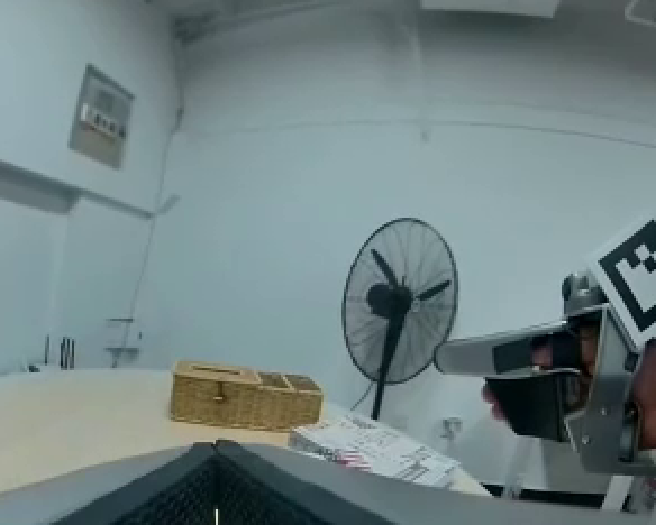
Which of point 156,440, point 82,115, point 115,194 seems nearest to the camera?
point 156,440

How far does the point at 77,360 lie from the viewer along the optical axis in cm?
161.5

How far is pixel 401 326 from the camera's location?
1689mm

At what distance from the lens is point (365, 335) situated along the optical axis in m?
1.755

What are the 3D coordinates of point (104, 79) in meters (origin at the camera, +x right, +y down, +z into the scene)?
(-1.242, -1.148, 1.586)

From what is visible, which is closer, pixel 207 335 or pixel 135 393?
pixel 135 393

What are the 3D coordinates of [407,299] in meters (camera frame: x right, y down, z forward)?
(0.376, 0.170, 1.669)

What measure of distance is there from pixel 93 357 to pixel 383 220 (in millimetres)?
1985

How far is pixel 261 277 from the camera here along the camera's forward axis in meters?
2.076

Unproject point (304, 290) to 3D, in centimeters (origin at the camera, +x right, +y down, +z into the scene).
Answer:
(-13.5, 16.6, 204.3)

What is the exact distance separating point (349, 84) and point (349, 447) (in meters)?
2.175

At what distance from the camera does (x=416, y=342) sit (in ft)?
5.891

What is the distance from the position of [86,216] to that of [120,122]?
66.5 cm

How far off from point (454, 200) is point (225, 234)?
139.4 cm

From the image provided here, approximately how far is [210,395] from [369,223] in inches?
63.14

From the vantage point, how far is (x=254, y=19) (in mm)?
2212

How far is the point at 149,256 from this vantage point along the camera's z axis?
2156 millimetres

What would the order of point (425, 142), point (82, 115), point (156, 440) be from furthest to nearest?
point (425, 142) → point (82, 115) → point (156, 440)

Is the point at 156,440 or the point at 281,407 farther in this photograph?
the point at 281,407

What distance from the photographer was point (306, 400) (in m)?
0.666

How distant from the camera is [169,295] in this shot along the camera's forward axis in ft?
6.910

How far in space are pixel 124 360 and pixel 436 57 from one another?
2946 mm

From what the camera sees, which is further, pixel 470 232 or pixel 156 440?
pixel 470 232
